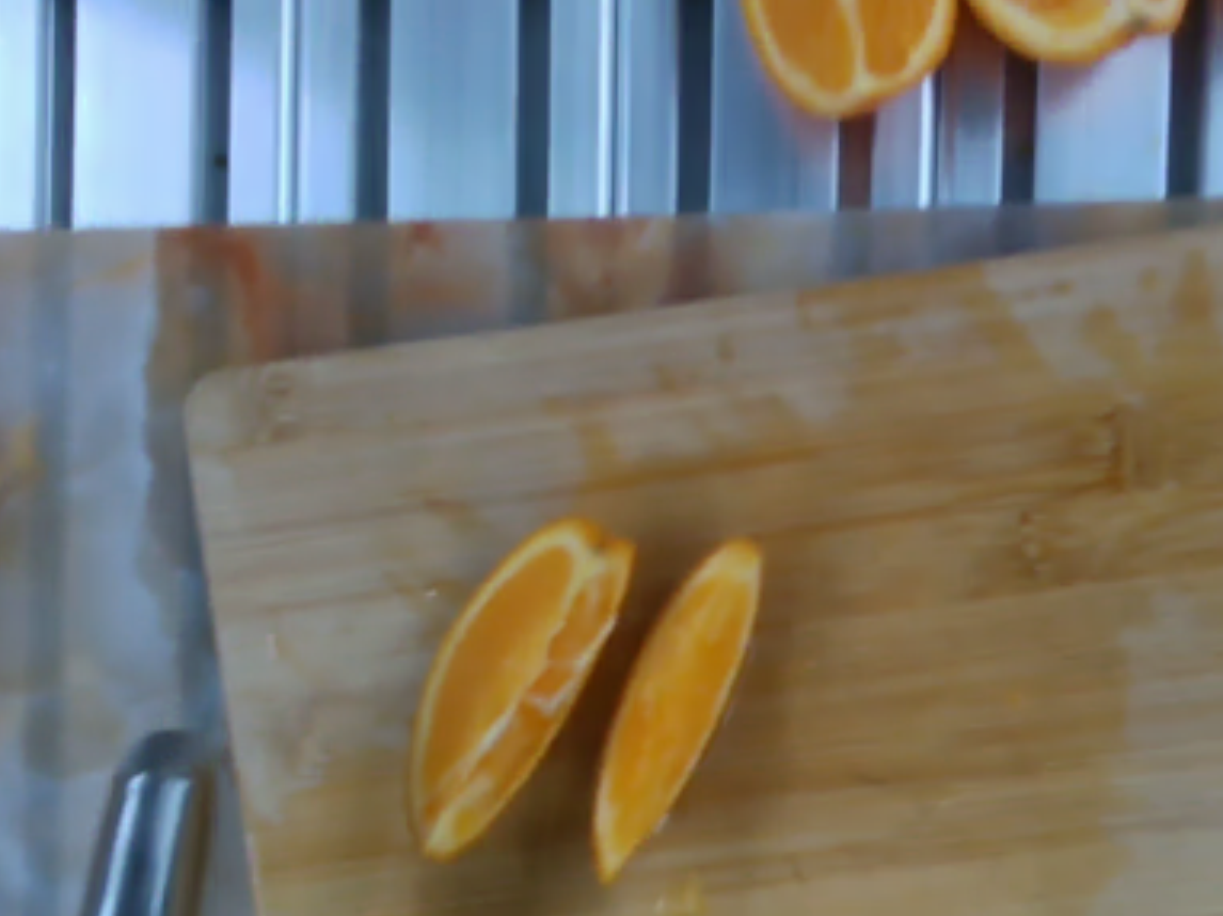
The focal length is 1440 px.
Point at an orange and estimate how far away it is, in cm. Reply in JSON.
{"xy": [526, 638], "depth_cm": 31.9}
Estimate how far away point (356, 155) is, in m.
0.36
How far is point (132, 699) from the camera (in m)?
0.36
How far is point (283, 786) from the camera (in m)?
0.35
